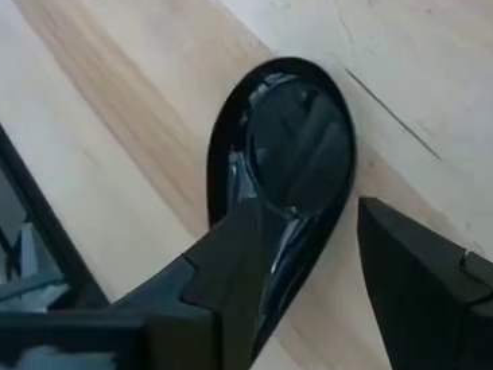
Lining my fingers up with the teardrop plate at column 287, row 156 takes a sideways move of 8 mm left.
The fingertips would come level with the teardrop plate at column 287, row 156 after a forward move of 23 mm.
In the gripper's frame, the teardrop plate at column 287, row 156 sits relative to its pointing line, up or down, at 8 mm up.
